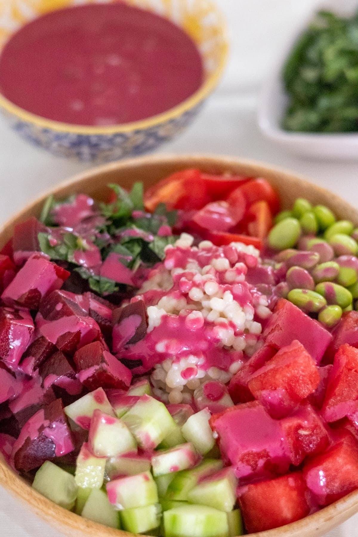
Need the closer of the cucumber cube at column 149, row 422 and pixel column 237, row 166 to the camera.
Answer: The cucumber cube at column 149, row 422.
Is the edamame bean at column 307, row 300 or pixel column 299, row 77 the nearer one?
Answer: The edamame bean at column 307, row 300.
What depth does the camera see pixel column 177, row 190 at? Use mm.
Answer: Roughly 390 millimetres.
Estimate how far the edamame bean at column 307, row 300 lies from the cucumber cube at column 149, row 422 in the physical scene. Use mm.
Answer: Roughly 87 millimetres.
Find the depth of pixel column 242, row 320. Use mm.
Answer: Roughly 327 millimetres.
